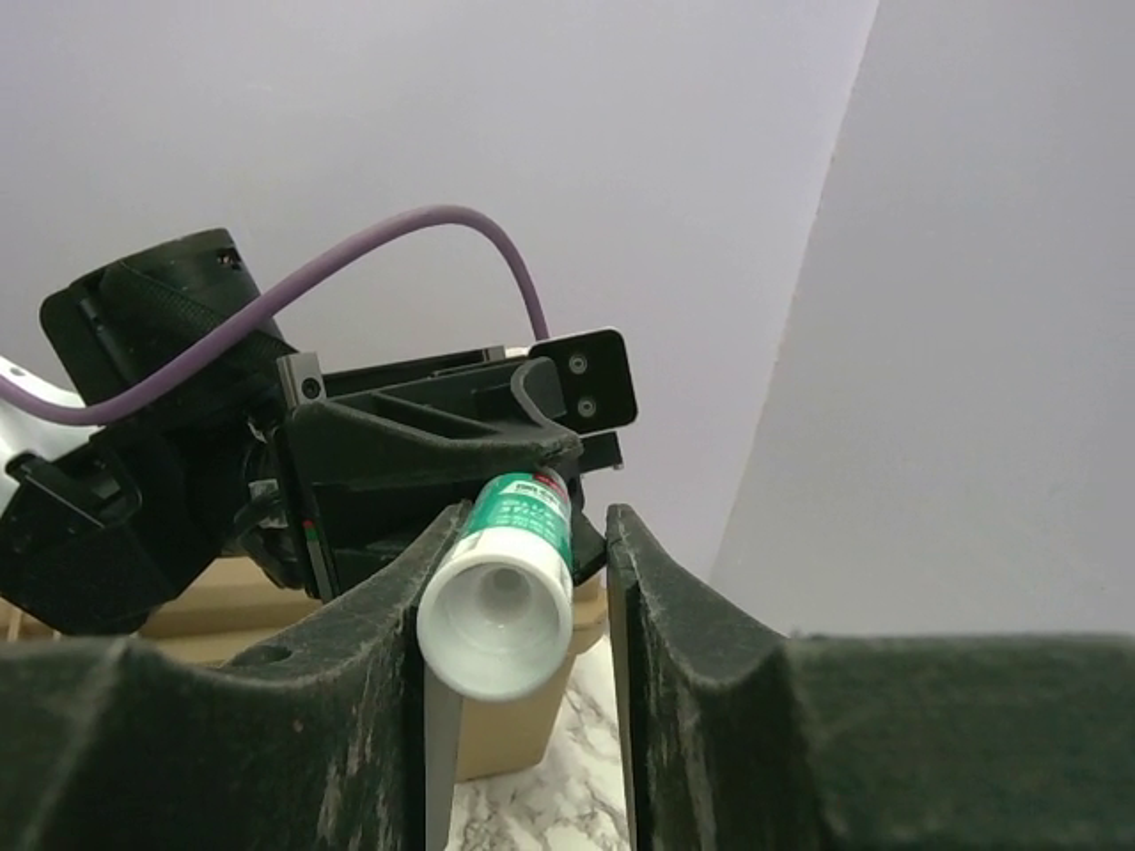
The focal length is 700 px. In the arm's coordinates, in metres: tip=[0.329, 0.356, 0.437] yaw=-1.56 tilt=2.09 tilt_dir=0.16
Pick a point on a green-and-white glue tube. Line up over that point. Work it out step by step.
Green-and-white glue tube: pixel (493, 612)
Going straight down, the gripper lands at: (545, 521)
Error right in the picture ≈ -0.007 m
Error up in the picture ≈ -0.056 m
Picture right, in the arm's axes = (cos(yaw), sin(yaw)) = (cos(-1.56), sin(-1.56)) = (0.011, -1.000)
Picture up, in the arm's axes = (-sin(yaw), cos(yaw)) = (1.000, 0.011)
Move = error right · picture right + error up · picture up = -0.007 · (0.011, -1.000) + (-0.056) · (1.000, 0.011) = (-0.056, 0.006) m
Target = tip + move = (0.329, 0.356) + (-0.056, 0.006) = (0.273, 0.362) m
Length of the move = √((-0.056)² + 0.006²) = 0.056 m
Lined up to begin with (within 0.02 m)? 0.056 ≥ 0.02, so no
